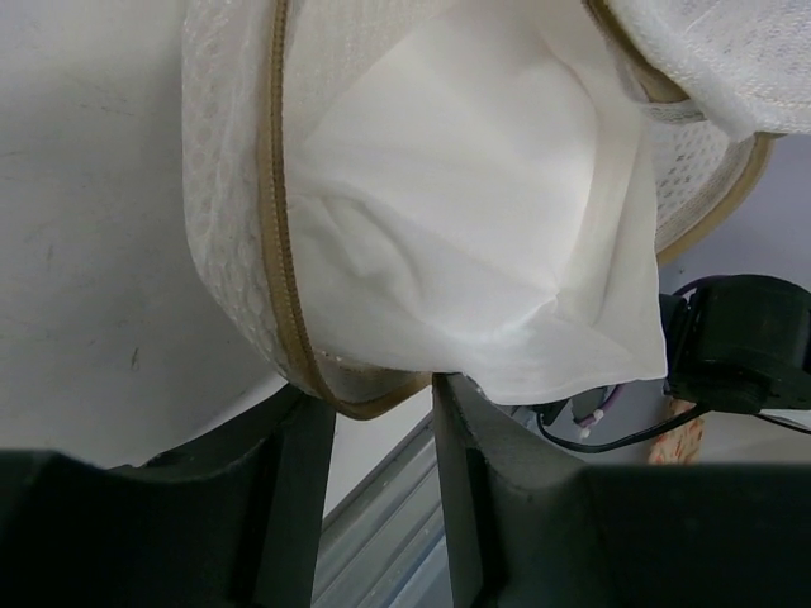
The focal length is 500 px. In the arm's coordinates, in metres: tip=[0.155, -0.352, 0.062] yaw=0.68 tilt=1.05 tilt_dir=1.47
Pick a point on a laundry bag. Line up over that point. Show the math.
Laundry bag: pixel (432, 186)
Where the gripper would land: (383, 366)
Offset right in the image ≈ 0.007 m
Offset up in the image ≈ 0.053 m
Image right, in the arm's axes = (cos(yaw), sin(yaw)) = (cos(0.68), sin(0.68)) = (0.778, 0.629)
Image up, in the arm's axes = (-sin(yaw), cos(yaw)) = (-0.629, 0.778)
Move = offset right × image right + offset up × image up = 0.007 × (0.778, 0.629) + 0.053 × (-0.629, 0.778) = (-0.028, 0.046) m
Goal = tip + move = (0.155, -0.352) + (-0.028, 0.046) = (0.127, -0.306) m
Length of the move = √((-0.028)² + 0.046²) = 0.054 m
Lined up already (within 0.02 m)? 0.054 ≥ 0.02, so no
